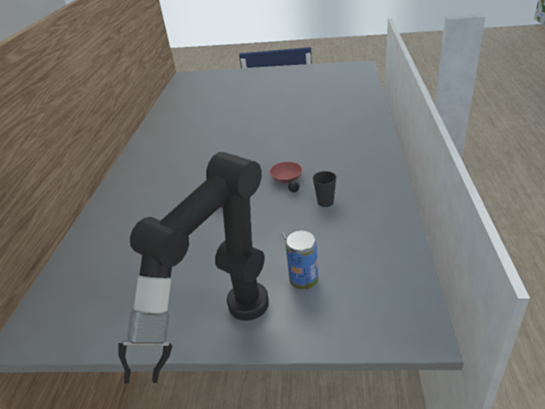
From the lens, the bowl at [285, 171] is about 1628 mm away.
Measured from the camera, the closer of the cup at [325, 190] and the jar at [301, 260] is the jar.
A string stretched from the jar at [301, 260] to the cup at [325, 190] would measure 353 mm.
Comparing the spot at pixel [55, 354] with the spot at pixel [317, 198], the nearer to the camera is the spot at pixel [55, 354].
The spot at pixel [301, 256] is at a depth of 1103 mm.
The z-distance from the camera to the spot at pixel [244, 269] is 1010 mm.
The spot at pixel [417, 401] lies at roughly 1734 mm from the camera.
